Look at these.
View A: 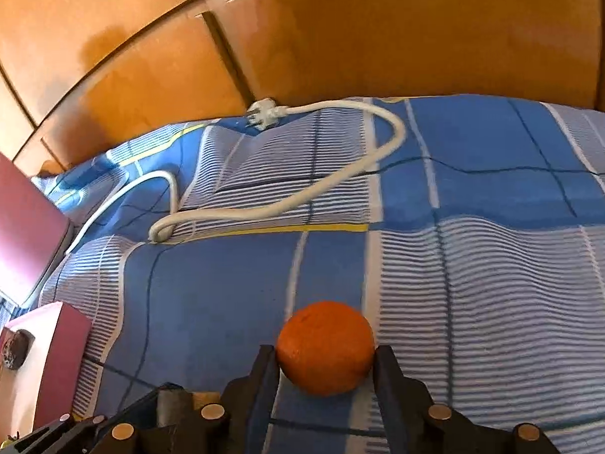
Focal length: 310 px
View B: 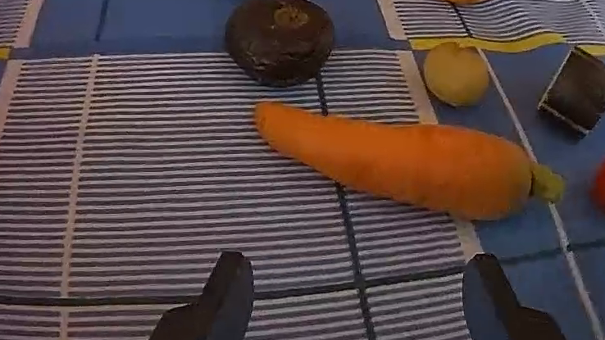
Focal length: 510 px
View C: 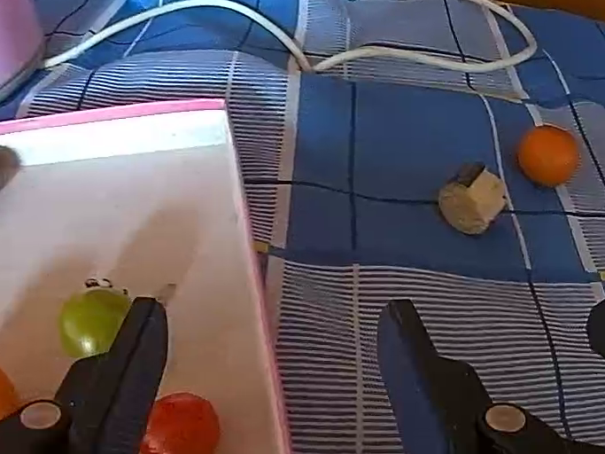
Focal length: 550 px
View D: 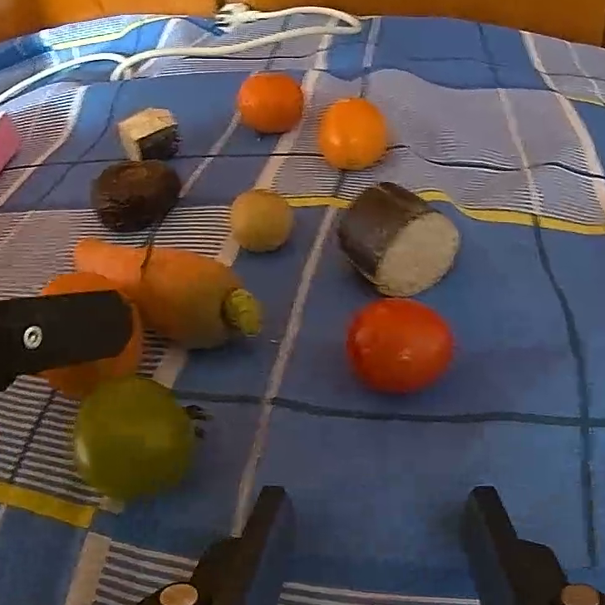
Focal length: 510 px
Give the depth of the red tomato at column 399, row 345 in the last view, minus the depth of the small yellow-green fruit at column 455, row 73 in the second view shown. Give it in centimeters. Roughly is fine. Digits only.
-6
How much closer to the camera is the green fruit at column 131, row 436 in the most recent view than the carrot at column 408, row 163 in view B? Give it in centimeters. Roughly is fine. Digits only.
5
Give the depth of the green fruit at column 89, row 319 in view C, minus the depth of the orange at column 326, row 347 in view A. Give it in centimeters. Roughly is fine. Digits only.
9
